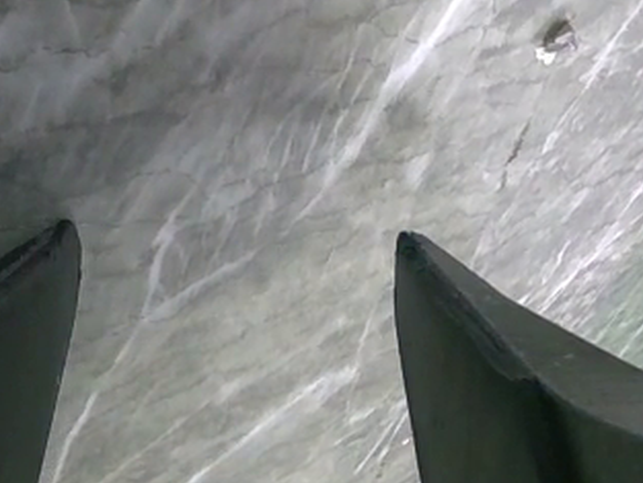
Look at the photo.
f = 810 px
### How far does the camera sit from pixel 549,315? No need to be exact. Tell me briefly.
In this image, the depth of pixel 549,315 is roughly 32 centimetres.

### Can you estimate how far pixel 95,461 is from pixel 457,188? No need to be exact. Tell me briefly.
distance from pixel 457,188 to pixel 95,461 is roughly 12 centimetres

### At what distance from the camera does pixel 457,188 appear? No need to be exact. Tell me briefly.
Looking through the camera, pixel 457,188 is about 22 centimetres away.

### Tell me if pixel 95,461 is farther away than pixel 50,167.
Yes

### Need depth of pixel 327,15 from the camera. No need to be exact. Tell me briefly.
The z-distance from the camera to pixel 327,15 is 15 centimetres.

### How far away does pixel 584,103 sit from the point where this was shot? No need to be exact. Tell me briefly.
Pixel 584,103 is at a depth of 23 centimetres.

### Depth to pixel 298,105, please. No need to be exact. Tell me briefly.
The distance between the lens and pixel 298,105 is 16 centimetres.

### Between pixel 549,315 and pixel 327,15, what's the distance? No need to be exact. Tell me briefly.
The direct distance between pixel 549,315 and pixel 327,15 works out to 20 centimetres.

